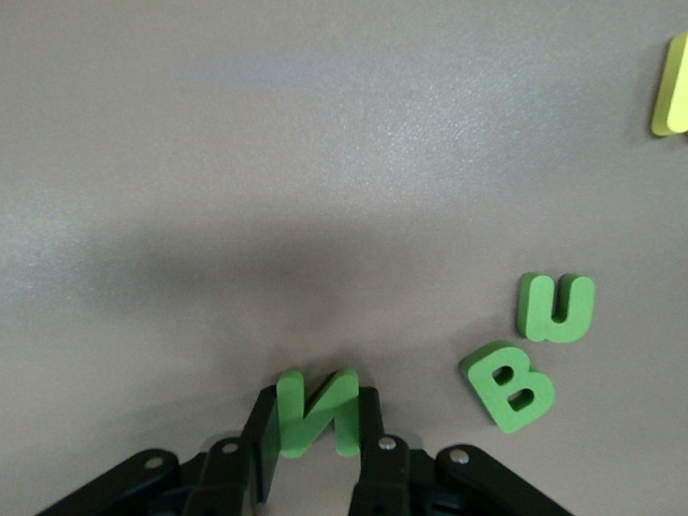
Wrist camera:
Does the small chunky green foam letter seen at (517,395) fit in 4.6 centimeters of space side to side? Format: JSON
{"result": true}
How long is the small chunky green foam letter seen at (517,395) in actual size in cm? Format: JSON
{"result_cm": 3.3}
